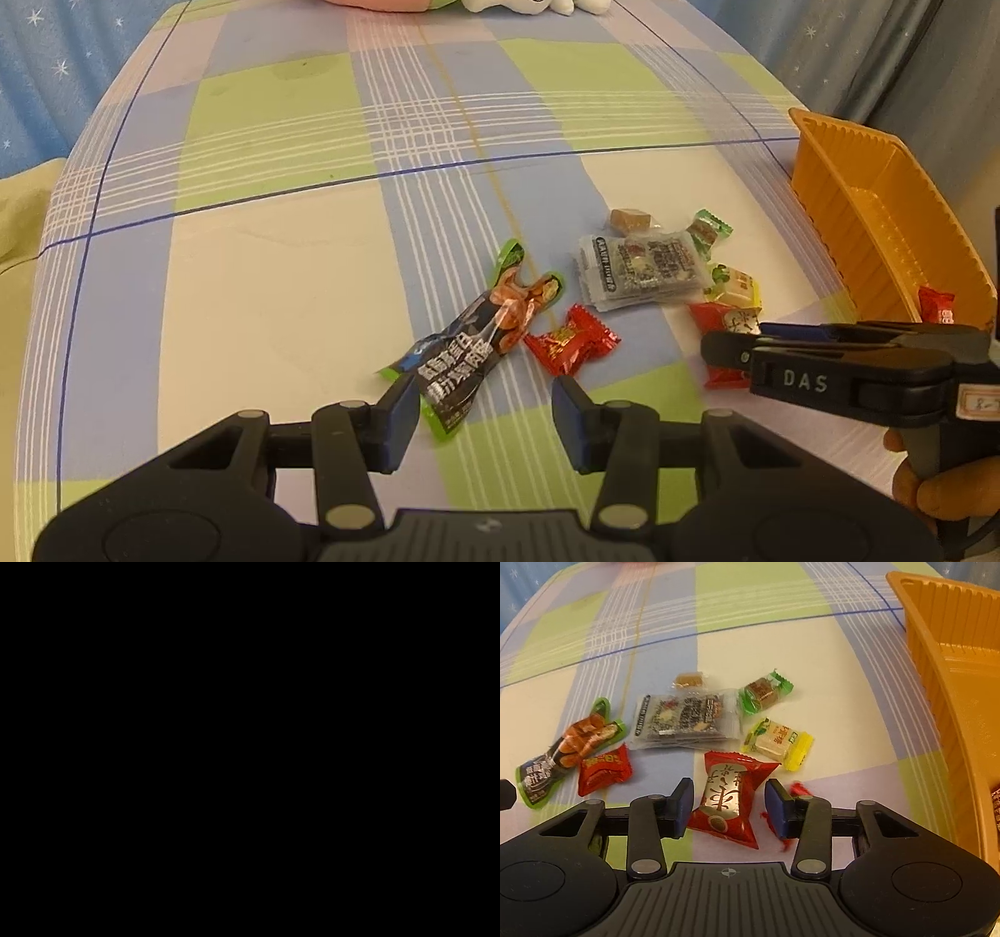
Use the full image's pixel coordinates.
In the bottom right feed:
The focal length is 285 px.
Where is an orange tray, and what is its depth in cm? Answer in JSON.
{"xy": [956, 690], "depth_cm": 12.4}
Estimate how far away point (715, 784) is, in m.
0.158
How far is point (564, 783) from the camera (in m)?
0.210
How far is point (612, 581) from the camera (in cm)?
42.5
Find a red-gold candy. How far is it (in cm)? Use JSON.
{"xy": [729, 796], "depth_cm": 15.2}
